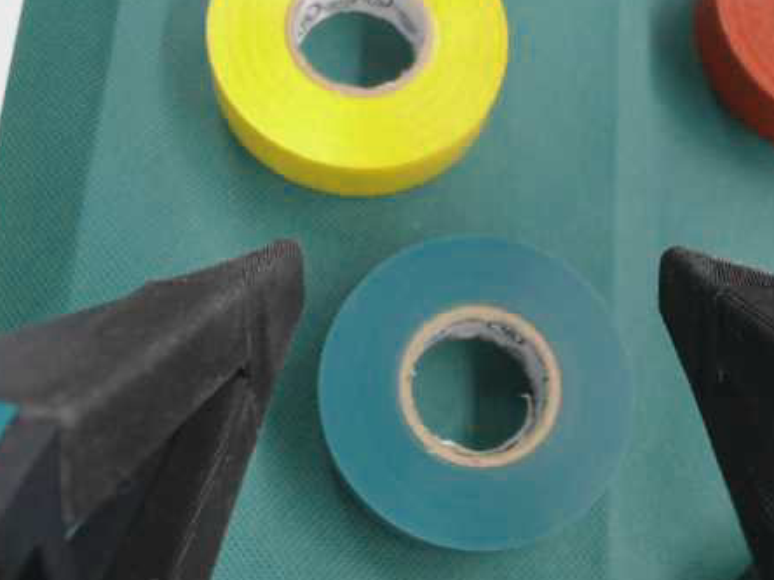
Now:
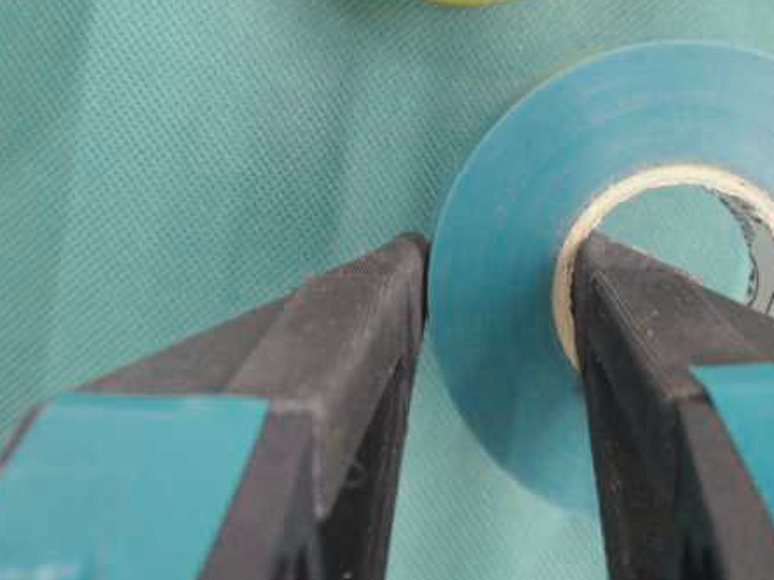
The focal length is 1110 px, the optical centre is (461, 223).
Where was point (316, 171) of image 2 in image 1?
hidden
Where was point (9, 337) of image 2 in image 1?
hidden
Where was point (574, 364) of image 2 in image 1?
moved
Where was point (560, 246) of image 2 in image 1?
moved
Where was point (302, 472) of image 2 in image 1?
on the gripper
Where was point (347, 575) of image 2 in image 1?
on the gripper
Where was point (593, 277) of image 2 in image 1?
on the gripper
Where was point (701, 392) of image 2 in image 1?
on the gripper
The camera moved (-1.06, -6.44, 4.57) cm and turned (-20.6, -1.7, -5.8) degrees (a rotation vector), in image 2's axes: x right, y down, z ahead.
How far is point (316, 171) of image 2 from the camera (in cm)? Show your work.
Same point in image 1: hidden, so can't triangulate
Depth by eye ≈ 21.2 cm
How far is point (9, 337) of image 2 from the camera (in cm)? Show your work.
Same point in image 1: hidden, so can't triangulate
Depth by eye ≈ 20.5 cm
